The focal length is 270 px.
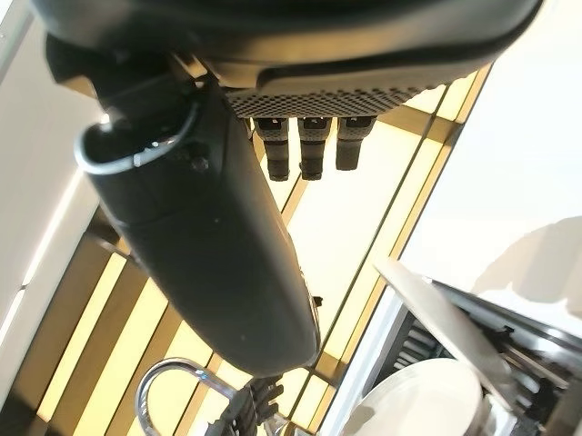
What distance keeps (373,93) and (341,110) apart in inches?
0.72

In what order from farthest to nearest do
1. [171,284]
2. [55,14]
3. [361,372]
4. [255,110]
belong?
1. [361,372]
2. [255,110]
3. [171,284]
4. [55,14]

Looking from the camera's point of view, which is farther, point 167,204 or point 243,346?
point 243,346

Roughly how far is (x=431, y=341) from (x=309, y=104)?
489mm

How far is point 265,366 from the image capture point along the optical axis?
7.9 cm

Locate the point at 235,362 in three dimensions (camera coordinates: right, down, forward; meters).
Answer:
(-0.015, 0.038, 0.077)

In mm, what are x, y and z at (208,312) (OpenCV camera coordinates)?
(-19, 20, 65)

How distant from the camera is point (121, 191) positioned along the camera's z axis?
0.05m

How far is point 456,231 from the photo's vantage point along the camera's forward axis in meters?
0.44

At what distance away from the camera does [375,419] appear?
39.8 centimetres

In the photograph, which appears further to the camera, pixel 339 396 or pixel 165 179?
pixel 339 396

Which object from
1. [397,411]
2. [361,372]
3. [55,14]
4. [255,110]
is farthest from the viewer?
[361,372]

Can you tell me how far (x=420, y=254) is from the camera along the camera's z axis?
0.51 meters

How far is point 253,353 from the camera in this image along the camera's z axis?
7.5 cm

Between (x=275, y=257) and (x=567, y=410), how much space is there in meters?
0.19

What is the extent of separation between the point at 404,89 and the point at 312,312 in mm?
67

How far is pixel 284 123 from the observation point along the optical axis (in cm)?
13.3

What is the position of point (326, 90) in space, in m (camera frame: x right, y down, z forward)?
(0.009, -0.030, 0.061)

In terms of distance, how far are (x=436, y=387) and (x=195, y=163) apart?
1.402 ft

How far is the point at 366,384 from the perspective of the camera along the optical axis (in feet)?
1.63

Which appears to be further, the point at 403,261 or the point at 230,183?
the point at 403,261

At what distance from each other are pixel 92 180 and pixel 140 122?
0.01 m

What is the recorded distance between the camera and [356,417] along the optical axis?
0.41 metres
